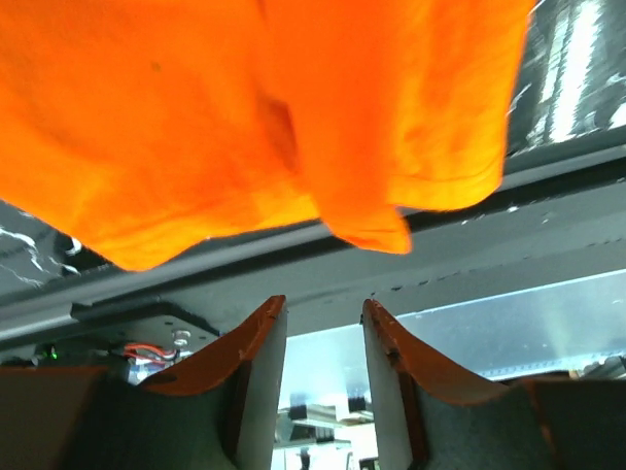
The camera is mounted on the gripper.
the orange cloth at pixel column 168, row 124 left-right relation to gripper: left
end effector approach offset of the orange cloth at pixel column 168, row 124: 1.1 inches
